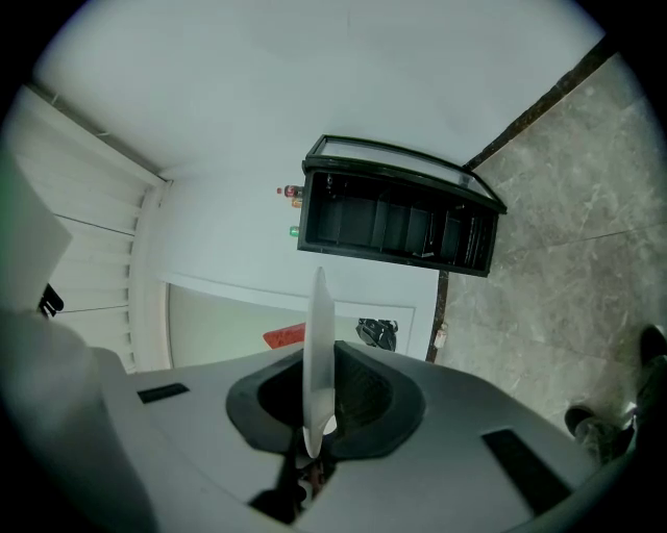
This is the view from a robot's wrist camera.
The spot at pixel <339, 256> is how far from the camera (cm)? Depth: 104.3 centimeters.
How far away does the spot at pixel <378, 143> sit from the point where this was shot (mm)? The spot at pixel <378, 143> sits about 763 millimeters away.
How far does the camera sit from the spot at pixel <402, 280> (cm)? It's roughly 105.9 centimeters from the lens.
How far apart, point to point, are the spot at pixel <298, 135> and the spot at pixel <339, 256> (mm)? ~819 millimeters
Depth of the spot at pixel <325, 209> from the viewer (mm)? That's 942 millimeters.
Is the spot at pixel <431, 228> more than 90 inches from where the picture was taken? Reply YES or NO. NO
